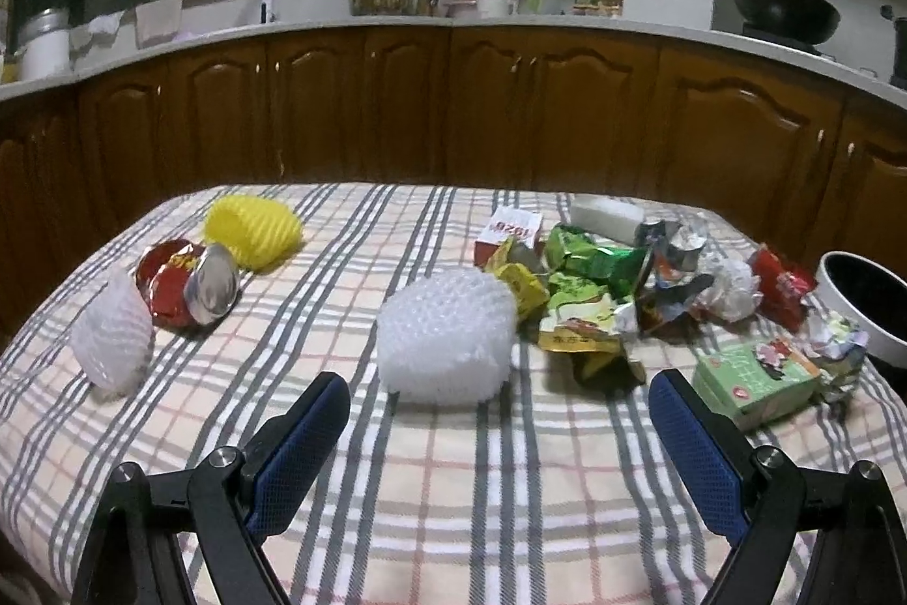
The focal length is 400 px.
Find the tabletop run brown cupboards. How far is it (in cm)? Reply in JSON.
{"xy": [515, 109], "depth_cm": 126.0}
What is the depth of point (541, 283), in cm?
27.3
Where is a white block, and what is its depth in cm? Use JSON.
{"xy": [606, 220], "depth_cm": 41.7}
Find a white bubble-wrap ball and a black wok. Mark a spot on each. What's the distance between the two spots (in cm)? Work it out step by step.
White bubble-wrap ball: at (447, 334), depth ≈ 19.9 cm
Black wok: at (786, 8), depth ≈ 64.4 cm
Offset across the image ≈ 99.3 cm
Depth offset = 64.4 - 19.9 = 44.5 cm
Total distance = sqrt(offset across the image^2 + depth offset^2) = sqrt(99.3^2 + 44.5^2) = 108.8 cm
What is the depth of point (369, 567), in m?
0.13
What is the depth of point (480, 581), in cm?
13.5
